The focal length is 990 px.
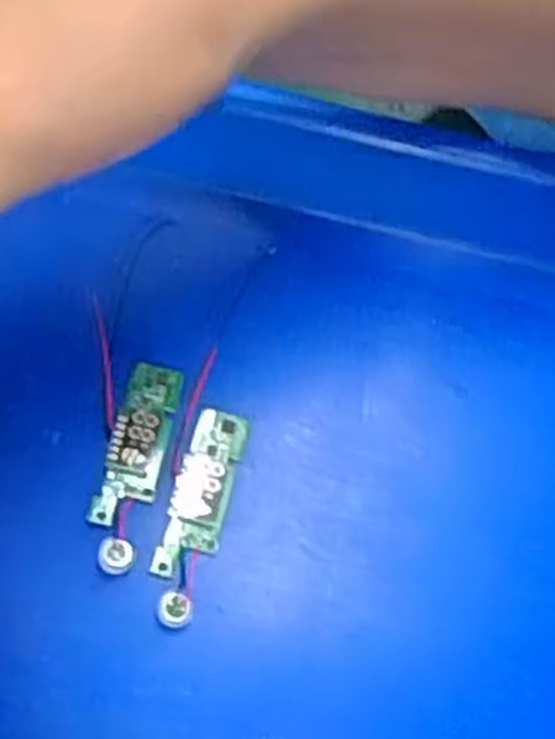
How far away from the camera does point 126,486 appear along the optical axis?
0.759 ft

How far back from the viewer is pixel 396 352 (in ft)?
0.928

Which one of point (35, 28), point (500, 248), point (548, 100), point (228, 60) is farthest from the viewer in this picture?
point (500, 248)

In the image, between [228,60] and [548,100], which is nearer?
[228,60]

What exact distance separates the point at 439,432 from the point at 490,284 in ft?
0.146

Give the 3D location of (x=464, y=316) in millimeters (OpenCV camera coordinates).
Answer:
(53, -15, 280)

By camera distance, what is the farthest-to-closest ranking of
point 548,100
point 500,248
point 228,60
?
point 500,248
point 548,100
point 228,60

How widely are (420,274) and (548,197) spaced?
40mm

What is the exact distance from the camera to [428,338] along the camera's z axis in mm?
282

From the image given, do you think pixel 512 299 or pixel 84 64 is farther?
pixel 512 299

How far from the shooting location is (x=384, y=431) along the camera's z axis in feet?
0.933

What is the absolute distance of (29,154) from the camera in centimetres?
14.7

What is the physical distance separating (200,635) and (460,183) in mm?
141

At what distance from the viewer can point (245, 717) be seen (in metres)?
0.261

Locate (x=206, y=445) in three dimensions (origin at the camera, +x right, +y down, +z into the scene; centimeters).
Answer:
(-1.7, 1.8, 23.8)

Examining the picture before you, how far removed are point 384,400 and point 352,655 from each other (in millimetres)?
71

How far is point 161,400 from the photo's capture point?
24.2 cm

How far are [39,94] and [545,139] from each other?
169 mm

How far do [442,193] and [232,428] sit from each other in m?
0.088

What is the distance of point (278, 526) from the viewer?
0.918 ft

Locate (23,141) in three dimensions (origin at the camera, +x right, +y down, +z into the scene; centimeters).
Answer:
(-3.8, -3.4, 14.5)

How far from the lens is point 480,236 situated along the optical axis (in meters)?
0.273
